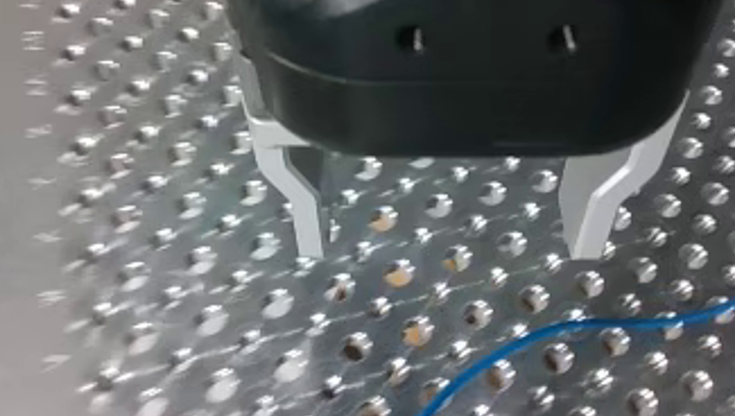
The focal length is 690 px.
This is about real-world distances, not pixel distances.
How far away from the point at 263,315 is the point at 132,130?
0.082m

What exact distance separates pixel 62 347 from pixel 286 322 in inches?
2.53

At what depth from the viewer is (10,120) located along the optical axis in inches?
9.37

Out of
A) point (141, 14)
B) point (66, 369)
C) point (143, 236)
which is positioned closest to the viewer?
point (66, 369)

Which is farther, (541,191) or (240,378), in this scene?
(541,191)

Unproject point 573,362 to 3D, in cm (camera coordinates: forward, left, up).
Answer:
(21.3, -6.5, -4.9)

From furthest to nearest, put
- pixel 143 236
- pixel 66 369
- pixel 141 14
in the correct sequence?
1. pixel 141 14
2. pixel 143 236
3. pixel 66 369

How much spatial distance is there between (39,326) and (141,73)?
0.095 meters

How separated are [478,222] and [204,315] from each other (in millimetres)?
94

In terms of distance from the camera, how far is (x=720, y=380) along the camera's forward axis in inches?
8.41

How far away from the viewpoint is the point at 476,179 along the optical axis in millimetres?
241

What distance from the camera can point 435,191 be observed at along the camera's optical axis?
23.8 cm

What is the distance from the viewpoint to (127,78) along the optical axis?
25.0cm

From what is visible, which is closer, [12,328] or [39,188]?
[12,328]

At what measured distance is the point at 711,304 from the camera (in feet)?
0.739

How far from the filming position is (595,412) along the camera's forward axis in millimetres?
206

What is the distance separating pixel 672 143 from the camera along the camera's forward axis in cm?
25.4

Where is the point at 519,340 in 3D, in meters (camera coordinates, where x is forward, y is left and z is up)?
(0.215, -0.048, -0.042)

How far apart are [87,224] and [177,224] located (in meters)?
0.028

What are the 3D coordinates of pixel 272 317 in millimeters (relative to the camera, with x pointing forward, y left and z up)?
(213, 29, -34)

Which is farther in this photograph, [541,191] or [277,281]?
[541,191]

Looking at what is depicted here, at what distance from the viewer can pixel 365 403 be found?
20.3 centimetres

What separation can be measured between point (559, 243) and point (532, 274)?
0.63 inches
